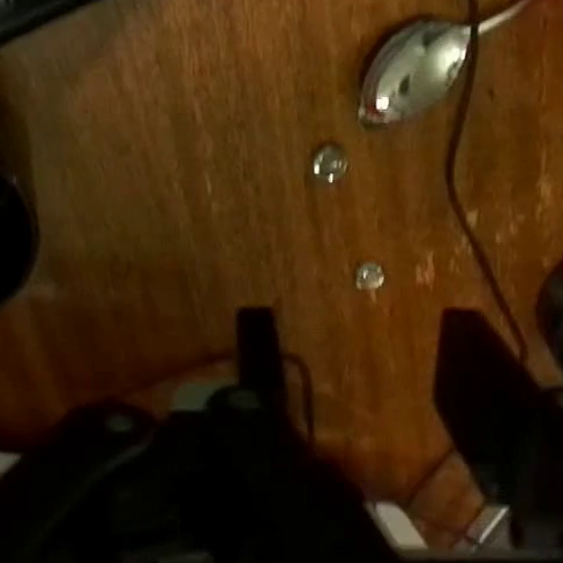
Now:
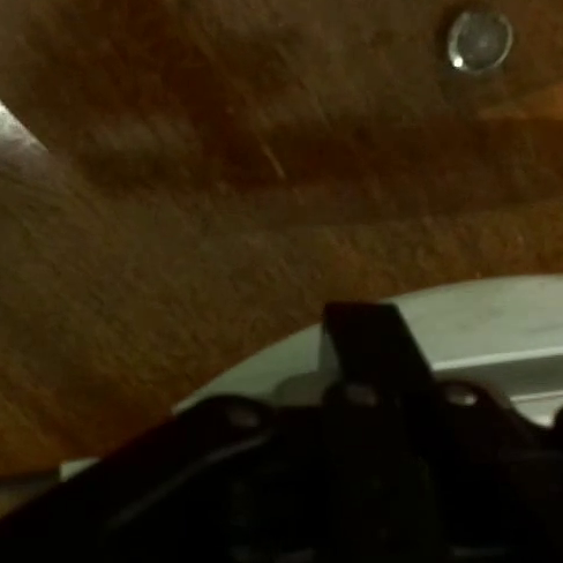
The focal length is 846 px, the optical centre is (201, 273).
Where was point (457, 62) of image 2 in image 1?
[316, 169]
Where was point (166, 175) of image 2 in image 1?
[151, 172]
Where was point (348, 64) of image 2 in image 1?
[264, 150]
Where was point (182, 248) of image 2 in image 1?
[143, 213]
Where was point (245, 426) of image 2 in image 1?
on the gripper
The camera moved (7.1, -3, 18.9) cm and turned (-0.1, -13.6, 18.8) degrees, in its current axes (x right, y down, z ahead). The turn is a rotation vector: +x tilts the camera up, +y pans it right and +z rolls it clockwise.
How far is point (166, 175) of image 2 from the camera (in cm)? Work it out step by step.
In image 1: (151, 172)
Lens distortion: small
Without the rotation = (151, 172) rotated by (0.1, 13.6, -18.8) degrees = (319, 158)
Shift in x = 319 - 166 = 153 px
Pixels from centre = 319 - 201 = 118 px
Depth = (focal length · move right - pixels from centre · move ahead) / shift = (846 · 7.1 - 118 · 18.9) / 153 = (6006.6 - 2230.2) / 153 = 3776.4 / 153 = 24.7 cm
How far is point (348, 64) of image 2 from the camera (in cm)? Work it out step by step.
In image 1: (264, 150)
Lens distortion: small
Without the rotation = (264, 150) rotated by (0.1, 13.6, -18.8) degrees = (424, 95)
Shift in x = 424 - 348 = 76 px
Pixels from centre = 424 - 201 = 223 px
Depth = (focal length · move right - pixels from centre · move ahead) / shift = (846 · 7.1 - 223 · 18.9) / 76 = (6006.6 - 4214.7) / 76 = 1791.9 / 76 = 23.6 cm
